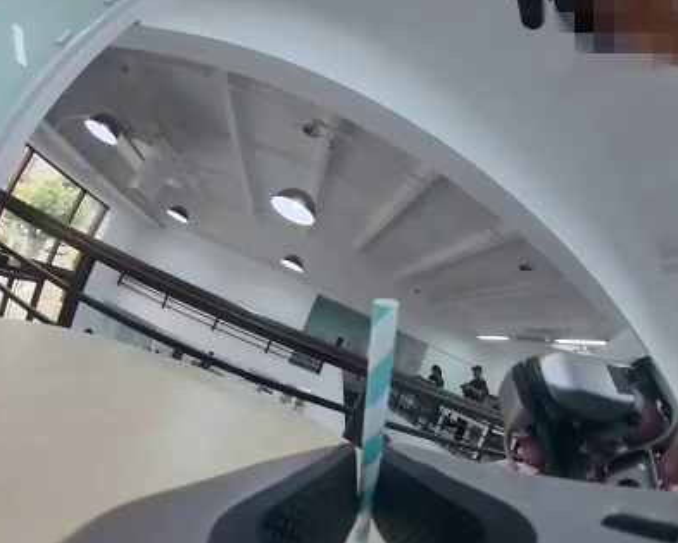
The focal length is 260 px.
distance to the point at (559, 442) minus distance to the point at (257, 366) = -5.75 m
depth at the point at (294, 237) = 6.64 m
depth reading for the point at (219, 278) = 6.14 m
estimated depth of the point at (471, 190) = 1.42 m
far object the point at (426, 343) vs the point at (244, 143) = the point at (426, 343)
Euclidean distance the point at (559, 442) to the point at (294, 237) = 6.74 m
